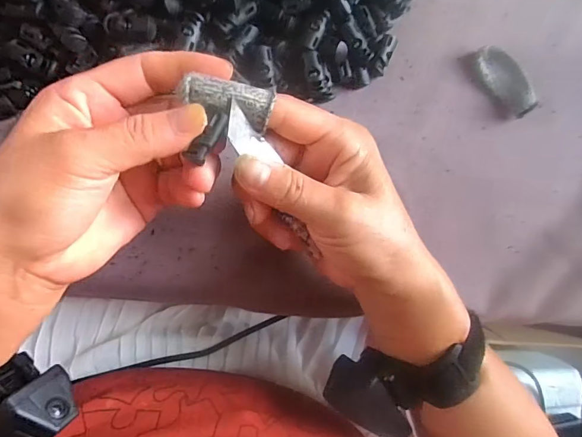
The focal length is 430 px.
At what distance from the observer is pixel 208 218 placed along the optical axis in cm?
28.9

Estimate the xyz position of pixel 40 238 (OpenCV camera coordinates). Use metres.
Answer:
(-0.105, 0.009, 0.188)

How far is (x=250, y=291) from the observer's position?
29.4 centimetres

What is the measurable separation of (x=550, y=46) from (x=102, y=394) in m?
0.391

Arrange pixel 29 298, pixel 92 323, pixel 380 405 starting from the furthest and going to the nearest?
1. pixel 92 323
2. pixel 380 405
3. pixel 29 298

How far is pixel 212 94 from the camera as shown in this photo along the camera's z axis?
0.205m

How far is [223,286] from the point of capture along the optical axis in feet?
0.942

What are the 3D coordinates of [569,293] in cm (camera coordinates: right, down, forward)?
(21.3, 5.8, 32.1)

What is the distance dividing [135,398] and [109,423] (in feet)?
0.061

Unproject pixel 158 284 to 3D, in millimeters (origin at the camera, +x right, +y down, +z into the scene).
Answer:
(-86, 43, 285)

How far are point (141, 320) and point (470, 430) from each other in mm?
258

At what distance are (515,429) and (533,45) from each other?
0.267 metres

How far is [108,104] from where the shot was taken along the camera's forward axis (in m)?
0.219

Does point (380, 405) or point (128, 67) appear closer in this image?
point (128, 67)

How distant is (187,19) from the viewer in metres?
0.261

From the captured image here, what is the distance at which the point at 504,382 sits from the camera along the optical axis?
0.883ft

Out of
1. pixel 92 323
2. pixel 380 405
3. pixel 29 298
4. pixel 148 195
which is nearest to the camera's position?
pixel 29 298

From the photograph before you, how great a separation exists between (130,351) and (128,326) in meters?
0.024

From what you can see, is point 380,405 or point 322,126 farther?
point 380,405

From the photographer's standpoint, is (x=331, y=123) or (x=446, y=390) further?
(x=446, y=390)

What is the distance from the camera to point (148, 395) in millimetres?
271

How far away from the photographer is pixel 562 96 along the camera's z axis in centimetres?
32.2

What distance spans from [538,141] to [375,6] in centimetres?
15.9
